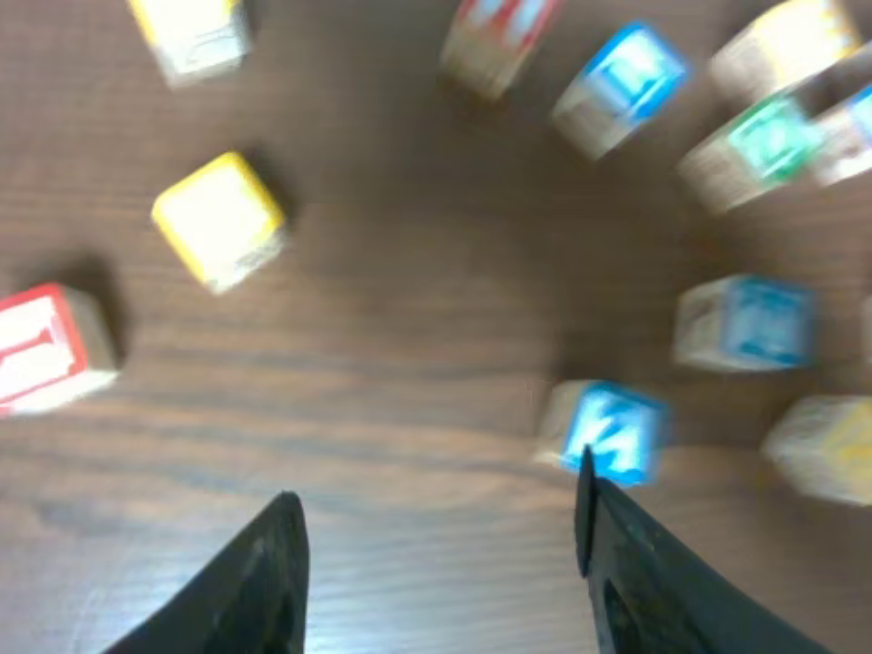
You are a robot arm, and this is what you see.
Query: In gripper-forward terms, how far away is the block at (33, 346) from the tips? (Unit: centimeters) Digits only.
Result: 8.6
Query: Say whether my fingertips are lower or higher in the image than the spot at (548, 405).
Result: lower
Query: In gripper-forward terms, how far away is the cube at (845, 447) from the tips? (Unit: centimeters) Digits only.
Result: 10.8
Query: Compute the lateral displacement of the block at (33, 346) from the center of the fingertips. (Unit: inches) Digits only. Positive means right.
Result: -4.7
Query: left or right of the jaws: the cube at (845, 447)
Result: right
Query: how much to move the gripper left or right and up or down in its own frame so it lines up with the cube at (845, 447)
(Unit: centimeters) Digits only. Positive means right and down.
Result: (15.3, 6.1)
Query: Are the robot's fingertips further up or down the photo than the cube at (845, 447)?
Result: down
